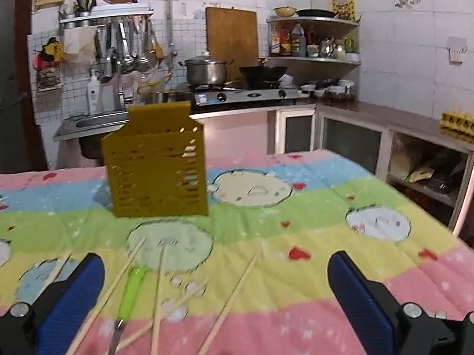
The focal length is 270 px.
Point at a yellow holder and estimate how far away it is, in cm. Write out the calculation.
Pixel: (156, 161)
Endpoints: (105, 163), (205, 157)
Span in the image = √((205 − 105)² + (163 − 157)²) = 100 px
Real span ≈ 14.9 cm
Distance = focal length × real span / span in the image = 270 × 14.9 / 100 = 40.2 cm
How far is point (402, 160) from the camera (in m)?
1.211
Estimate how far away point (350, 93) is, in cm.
182.8
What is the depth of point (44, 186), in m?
0.508
